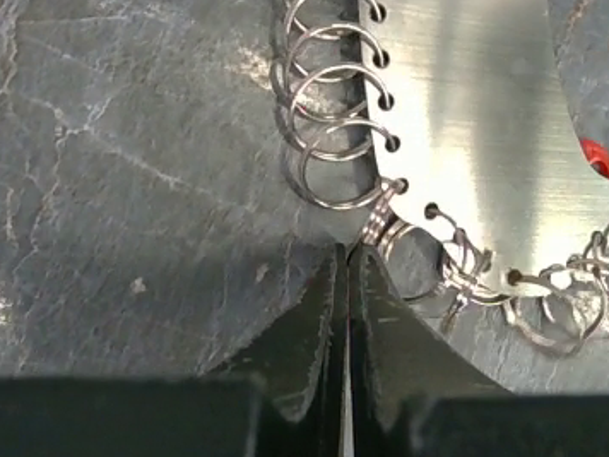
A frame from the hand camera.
<question>Of the point at column 168, row 41 and the point at column 409, row 344, which is a longer way from the camera?</question>
<answer>the point at column 168, row 41</answer>
<question>How far is the point at column 55, row 165 from me, looking through this camera?</question>
<answer>136 mm</answer>
<question>Compute the depth of the point at column 293, row 271 in camera coordinates.</question>
<answer>153 mm</answer>
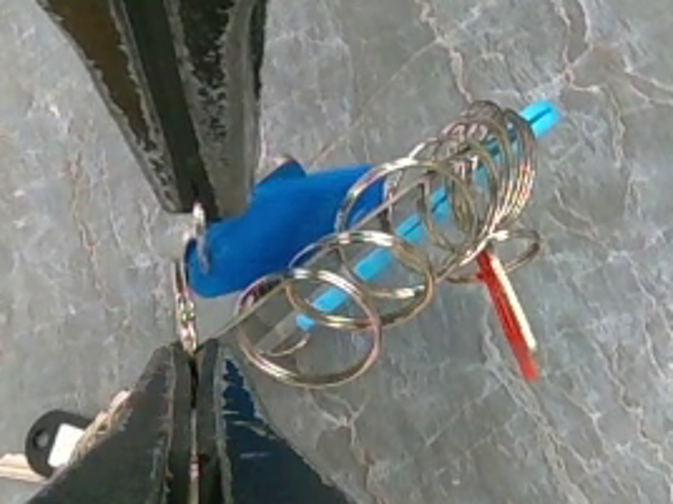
<question>Of the point at column 656, row 199 and the point at column 61, row 216, which is a longer way from the camera?</question>
<answer>the point at column 61, row 216</answer>
<question>How far is the point at column 651, row 490 from me, looking through this camera?</question>
<answer>258 mm</answer>
<question>Compute the depth of the point at column 91, row 254 in camera coordinates.</question>
<answer>334 mm</answer>
